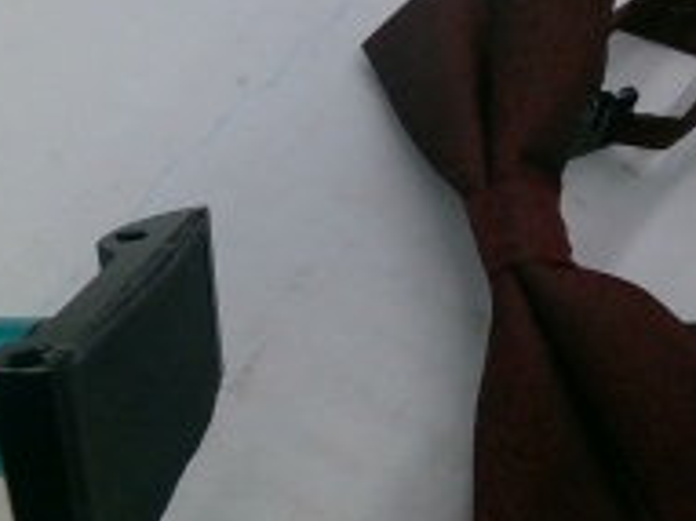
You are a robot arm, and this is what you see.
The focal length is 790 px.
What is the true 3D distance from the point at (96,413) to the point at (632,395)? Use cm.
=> About 8.4cm, straight-line.
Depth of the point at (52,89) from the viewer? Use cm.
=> Its depth is about 17.3cm.
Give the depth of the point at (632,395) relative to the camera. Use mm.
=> Somewhere near 123mm.
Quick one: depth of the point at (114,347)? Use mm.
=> It's 77mm away.
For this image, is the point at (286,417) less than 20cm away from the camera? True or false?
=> True.
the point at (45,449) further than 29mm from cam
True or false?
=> True.
